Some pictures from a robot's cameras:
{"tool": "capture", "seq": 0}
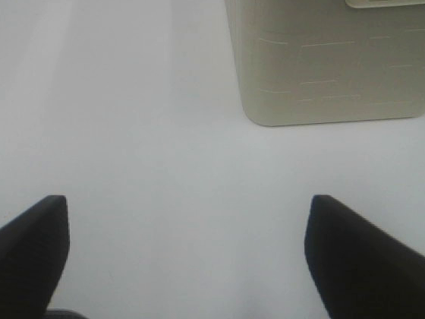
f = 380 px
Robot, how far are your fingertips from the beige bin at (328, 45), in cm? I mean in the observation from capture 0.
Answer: 26.0 cm.
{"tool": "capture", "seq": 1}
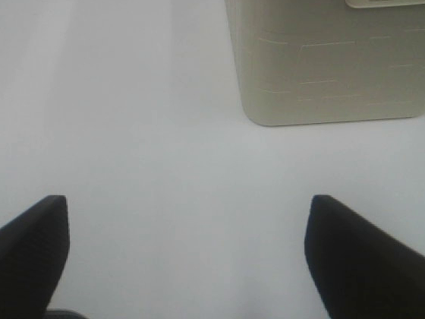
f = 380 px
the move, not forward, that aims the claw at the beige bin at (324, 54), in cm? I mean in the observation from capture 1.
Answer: 12.5 cm right, 0.9 cm up.
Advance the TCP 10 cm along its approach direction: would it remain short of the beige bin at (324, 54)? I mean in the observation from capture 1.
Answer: Yes.
